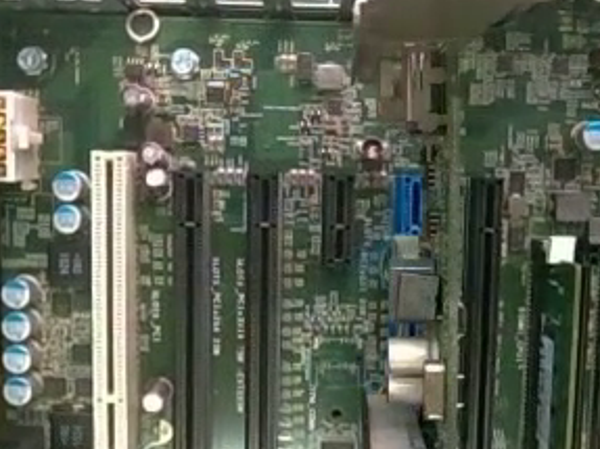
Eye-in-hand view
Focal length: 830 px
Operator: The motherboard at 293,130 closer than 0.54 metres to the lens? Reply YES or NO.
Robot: YES
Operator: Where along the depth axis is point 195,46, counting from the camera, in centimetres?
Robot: 23.2 centimetres
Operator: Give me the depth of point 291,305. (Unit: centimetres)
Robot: 23.5 centimetres
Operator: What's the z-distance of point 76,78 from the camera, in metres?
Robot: 0.233 metres
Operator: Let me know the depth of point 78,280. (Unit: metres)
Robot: 0.232 metres
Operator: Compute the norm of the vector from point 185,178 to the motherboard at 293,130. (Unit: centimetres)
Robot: 3.3 centimetres
